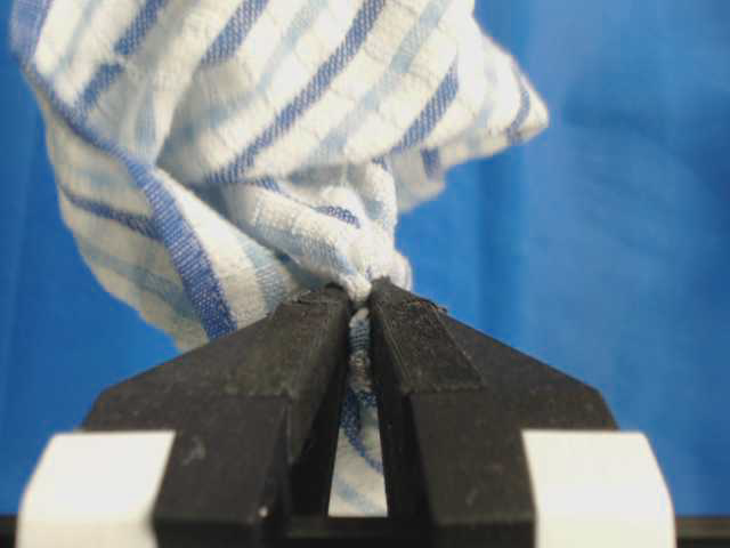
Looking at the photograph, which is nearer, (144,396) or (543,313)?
(144,396)

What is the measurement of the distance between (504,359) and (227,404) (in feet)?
0.133

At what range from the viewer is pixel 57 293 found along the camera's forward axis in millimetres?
439

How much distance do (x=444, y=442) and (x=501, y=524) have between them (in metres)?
0.014

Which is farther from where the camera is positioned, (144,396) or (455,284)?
(455,284)

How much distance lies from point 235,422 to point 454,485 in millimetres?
26

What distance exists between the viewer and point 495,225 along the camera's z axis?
1.530 ft

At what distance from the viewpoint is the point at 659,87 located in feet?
1.637

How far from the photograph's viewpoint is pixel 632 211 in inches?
18.74

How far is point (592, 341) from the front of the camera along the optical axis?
17.83 inches

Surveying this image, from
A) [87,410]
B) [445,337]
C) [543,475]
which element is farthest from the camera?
[87,410]

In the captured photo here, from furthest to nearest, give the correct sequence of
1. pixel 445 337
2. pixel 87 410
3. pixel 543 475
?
pixel 87 410
pixel 445 337
pixel 543 475

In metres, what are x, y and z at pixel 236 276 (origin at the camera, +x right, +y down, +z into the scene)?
(-0.022, 0.002, 0.139)

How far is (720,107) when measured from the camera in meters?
0.499

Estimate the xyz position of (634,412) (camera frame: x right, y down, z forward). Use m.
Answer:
(0.173, 0.088, 0.444)

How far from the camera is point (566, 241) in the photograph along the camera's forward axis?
467mm

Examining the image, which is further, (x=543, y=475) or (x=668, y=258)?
(x=668, y=258)

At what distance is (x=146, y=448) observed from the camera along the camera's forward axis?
0.254ft

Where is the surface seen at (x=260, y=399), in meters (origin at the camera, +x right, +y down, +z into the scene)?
(-0.011, 0.016, 0.090)

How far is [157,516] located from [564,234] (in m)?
0.431

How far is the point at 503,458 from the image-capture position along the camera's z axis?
76 mm

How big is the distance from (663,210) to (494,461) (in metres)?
0.448

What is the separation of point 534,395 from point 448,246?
37.3 cm
